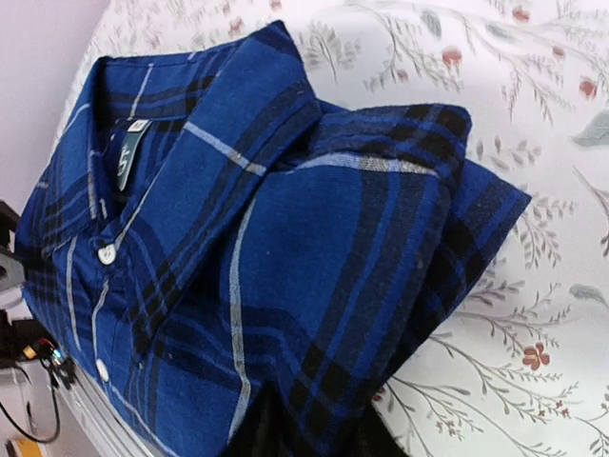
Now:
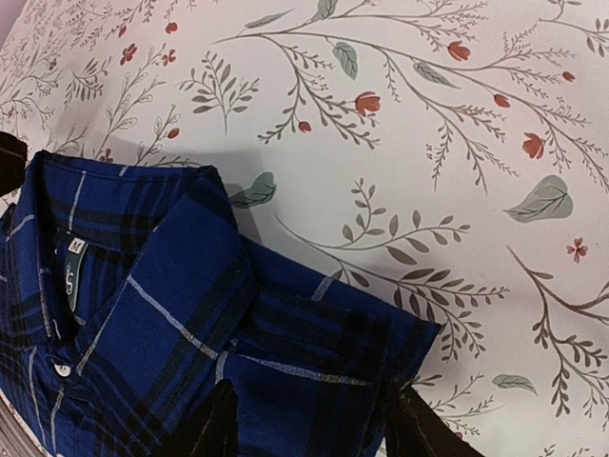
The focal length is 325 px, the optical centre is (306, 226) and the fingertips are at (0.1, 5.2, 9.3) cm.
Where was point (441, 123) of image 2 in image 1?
[511, 68]
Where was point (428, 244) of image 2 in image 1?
[508, 162]
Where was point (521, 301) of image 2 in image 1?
[589, 215]
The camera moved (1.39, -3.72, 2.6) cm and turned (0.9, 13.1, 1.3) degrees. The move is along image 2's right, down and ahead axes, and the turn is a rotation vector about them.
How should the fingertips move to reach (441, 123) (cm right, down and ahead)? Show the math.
Same point in image 1: (511, 68)
Lens distortion: too large to triangulate
Depth by eye ≈ 12.7 cm
Right of the camera ≈ 5.8 cm
Down from the camera ≈ -4.5 cm
From the fingertips = (right, down, depth) − fingertips = (5.8, -4.5, 12.7) − (0.1, 5.2, 9.3) = (5.7, -9.7, 3.4) cm
Between the fingers? no
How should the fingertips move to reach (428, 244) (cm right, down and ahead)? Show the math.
Same point in image 1: (508, 162)
Lens distortion: too large to triangulate
Depth by eye ≈ 12.5 cm
Right of the camera ≈ 4.9 cm
Down from the camera ≈ 0.7 cm
From the fingertips = (right, down, depth) − fingertips = (4.9, 0.7, 12.5) − (0.1, 5.2, 9.3) = (4.8, -4.5, 3.2) cm
Between the fingers? no
